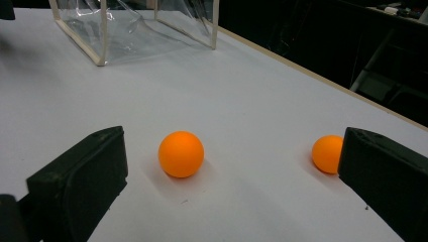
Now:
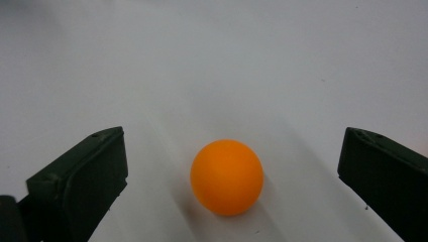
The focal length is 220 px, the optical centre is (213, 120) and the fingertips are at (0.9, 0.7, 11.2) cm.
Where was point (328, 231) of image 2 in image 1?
[250, 190]
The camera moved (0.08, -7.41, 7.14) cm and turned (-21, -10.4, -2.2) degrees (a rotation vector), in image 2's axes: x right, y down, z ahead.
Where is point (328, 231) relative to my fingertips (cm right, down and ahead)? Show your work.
In image 1: (250, 190)
Lens distortion: small
Corrected for the turn = (250, 190) rotated by (21, 10.4, 2.2) degrees = (289, 110)
Parallax in y = 110 - 231 = -121 px
Pixels from centre = 110 - 120 = -10 px
Depth = (focal length * move down - pixels from centre * move ahead) / parallax = (220 * (-7.41) - (-10) * 7.14) / (-121) = (-1630.2 - (-71.4)) / (-121) = -1558.8 / (-121) = 12.9 cm
Right of the camera = (x - centre x) * depth / focal length = (328 - 213) * 12.9 / 220 = 6.7 cm
Down from the camera = (y - centre y) * depth / focal length = (231 - 120) * 12.9 / 220 = 6.5 cm
From the fingertips = (right, down, depth) - fingertips = (6.7, 6.5, 12.9) - (0.9, 0.7, 11.2) = (5.8, 5.8, 1.7) cm
Is that point where the fingertips would close? no
